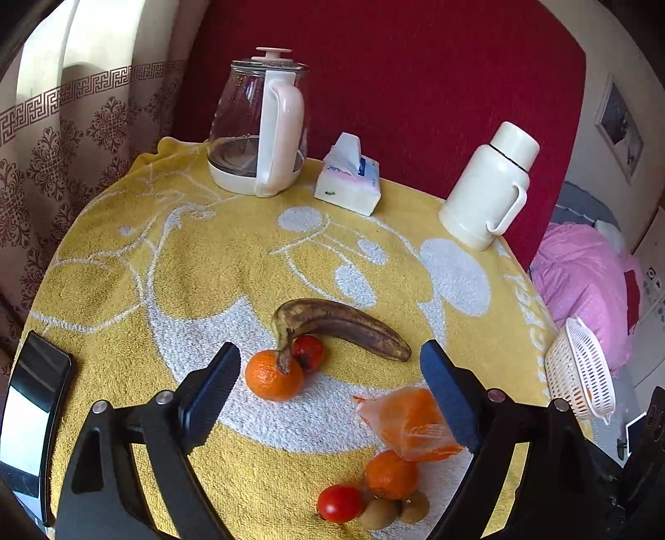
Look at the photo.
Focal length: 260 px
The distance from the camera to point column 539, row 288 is 1035 mm.
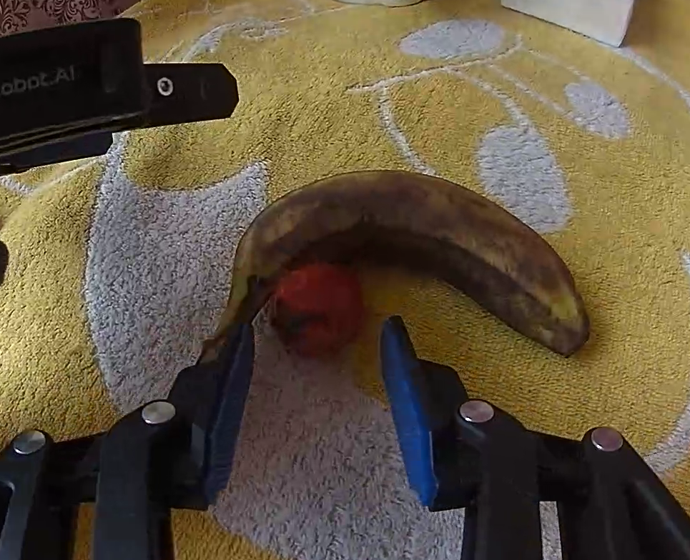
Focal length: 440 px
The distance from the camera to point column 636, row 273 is 137 mm.
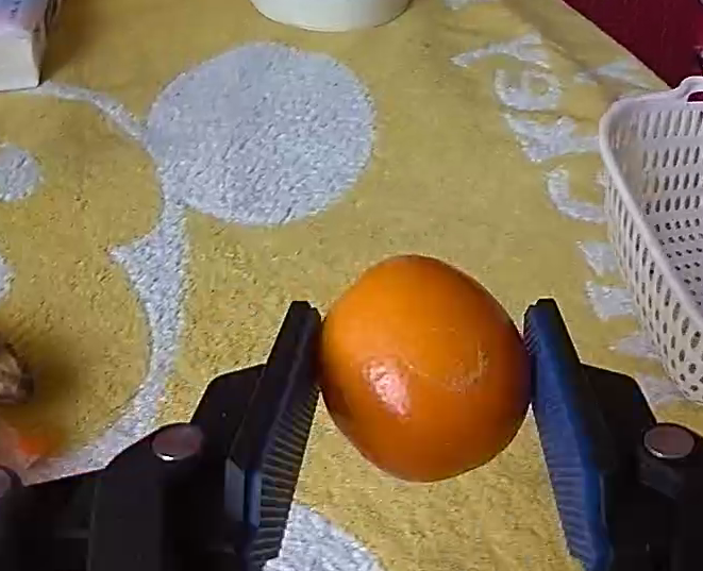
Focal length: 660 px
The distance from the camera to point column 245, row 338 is 279 mm.
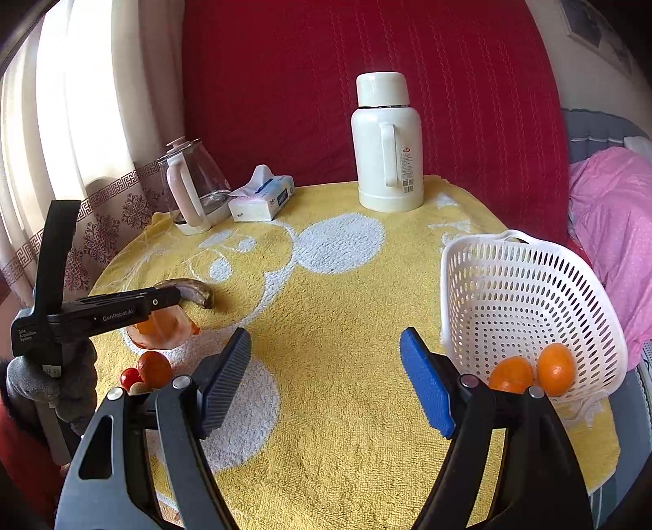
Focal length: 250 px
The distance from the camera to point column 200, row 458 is 47 mm.
